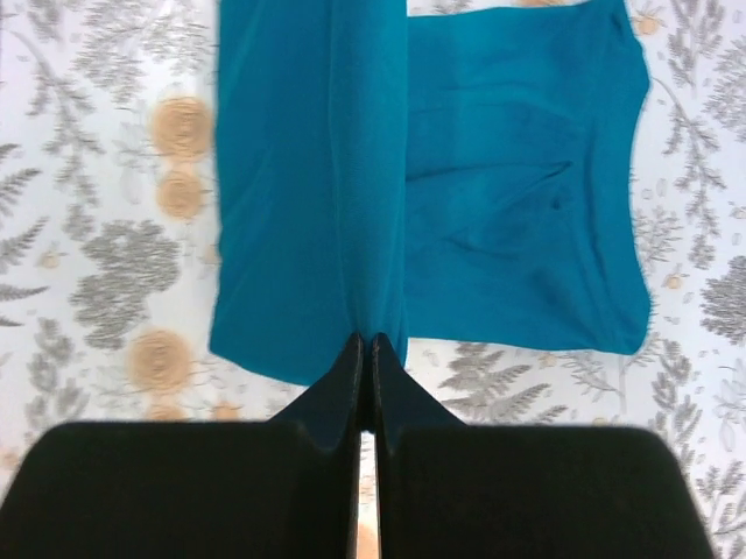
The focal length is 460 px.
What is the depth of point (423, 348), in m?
0.30
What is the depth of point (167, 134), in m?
0.28
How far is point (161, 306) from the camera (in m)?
0.29
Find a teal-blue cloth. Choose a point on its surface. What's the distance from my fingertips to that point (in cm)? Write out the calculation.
Where the fingertips would meet: at (369, 343), depth ≈ 14.9 cm
Teal-blue cloth: at (423, 171), depth ≈ 28.4 cm
Ahead = object depth - fingertip depth = 28.4 - 14.9 = 13.5 cm
Right of the fingertips ≈ 3.3 cm
Down from the fingertips ≈ -8.9 cm
Distance = sqrt(ahead^2 + right^2 + down^2) = sqrt(13.5^2 + 3.3^2 + (-8.9)^2) = 16.5 cm
